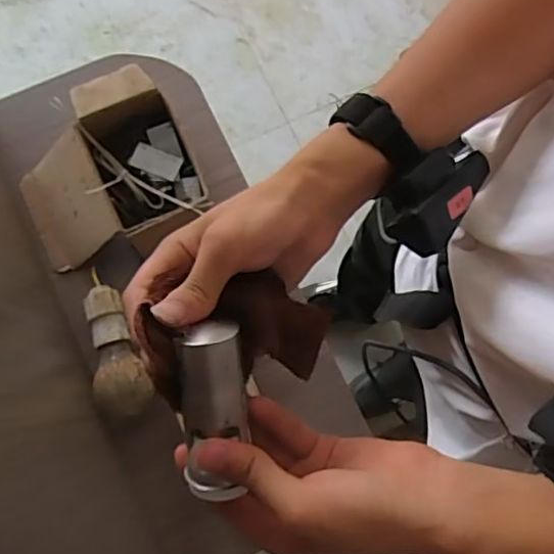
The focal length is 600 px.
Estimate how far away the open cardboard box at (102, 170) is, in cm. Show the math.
Edges: (70, 89), (147, 256)
True span ~ 19.6 cm
Span in the image = sqrt((147 - 70)**2 + (256 - 89)**2) = 184 px
Distance from the camera = focal length * true span / span in the image = 600 * 19.6 / 184 = 63.9 cm
